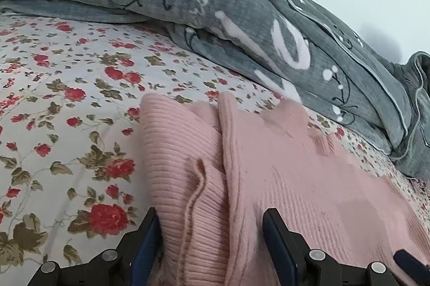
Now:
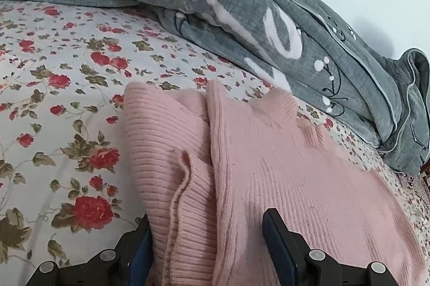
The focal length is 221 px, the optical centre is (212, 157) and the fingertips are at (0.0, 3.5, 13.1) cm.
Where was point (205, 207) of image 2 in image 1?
[219, 213]
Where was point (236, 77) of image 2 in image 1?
[247, 90]
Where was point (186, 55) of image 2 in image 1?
[198, 69]
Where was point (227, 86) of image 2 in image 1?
[238, 99]
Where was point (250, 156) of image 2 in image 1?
[261, 165]
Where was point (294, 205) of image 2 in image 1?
[305, 211]
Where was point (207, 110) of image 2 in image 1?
[219, 121]
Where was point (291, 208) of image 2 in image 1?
[303, 214]
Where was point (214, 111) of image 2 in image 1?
[226, 121]
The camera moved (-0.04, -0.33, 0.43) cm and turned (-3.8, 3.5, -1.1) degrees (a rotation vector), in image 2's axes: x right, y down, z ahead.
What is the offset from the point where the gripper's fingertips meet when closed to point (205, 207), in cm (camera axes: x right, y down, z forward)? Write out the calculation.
Match in image 1: (219, 213)
Lens distortion: small
With the camera's turn undone = (219, 213) rotated by (3.8, -3.5, 1.1) degrees = (205, 198)
Shift in y = 198 - 207 = -9 px, too small to triangulate
Depth: about 10.7 cm
Right of the camera = (x - centre x) * depth / focal length = (205 - 212) * 10.7 / 221 = -0.3 cm
Down from the camera = (y - centre y) * depth / focal length = (207 - 157) * 10.7 / 221 = 2.4 cm
From the fingertips = (right, down, depth) - fingertips = (-0.3, 2.4, 10.7) - (0.0, 3.5, 13.1) = (-0.3, -1.1, -2.4) cm
Between the fingers? maybe
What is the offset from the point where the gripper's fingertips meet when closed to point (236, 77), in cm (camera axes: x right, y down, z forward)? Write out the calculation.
Match in image 1: (247, 90)
Lens distortion: small
With the camera's turn undone = (247, 90) rotated by (3.8, -3.5, 1.1) degrees = (235, 75)
Shift in y = 75 - 77 = -2 px, too small to triangulate
Depth: about 29.6 cm
Right of the camera: about 3.3 cm
Down from the camera: about -11.2 cm
From the fingertips = (right, down, depth) - fingertips = (3.3, -11.2, 29.6) - (0.0, 3.5, 13.1) = (3.3, -14.7, 16.5) cm
Between the fingers? no
